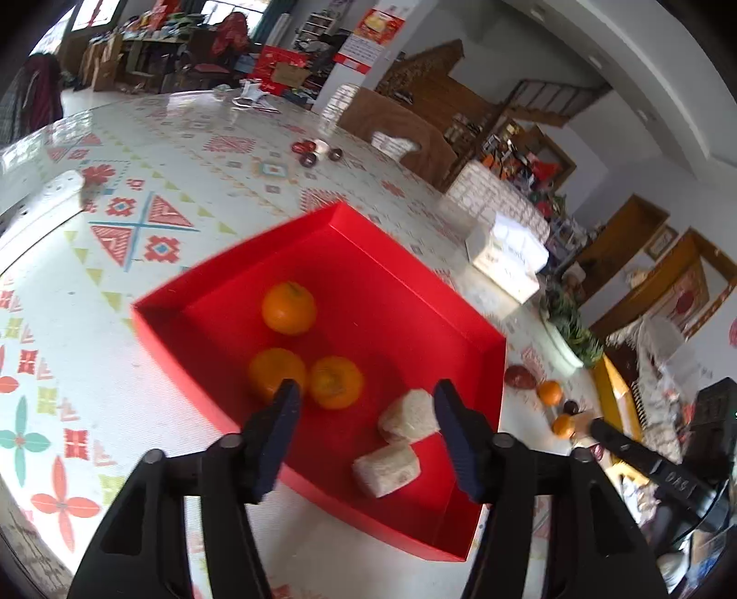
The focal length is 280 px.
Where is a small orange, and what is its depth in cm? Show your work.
Position in the image: (288, 306)
Edges: (261, 308), (316, 308)
Size in the image = 316 − 261 = 55 px
Physical size ≈ 3.6 cm
Depth = focal length × physical size / size in the image = 280 × 3.6 / 55 = 18.3 cm
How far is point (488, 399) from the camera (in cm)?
23.1
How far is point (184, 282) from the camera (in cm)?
14.2
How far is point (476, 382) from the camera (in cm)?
26.6
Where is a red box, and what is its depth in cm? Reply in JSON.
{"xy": [387, 314], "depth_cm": 26.0}
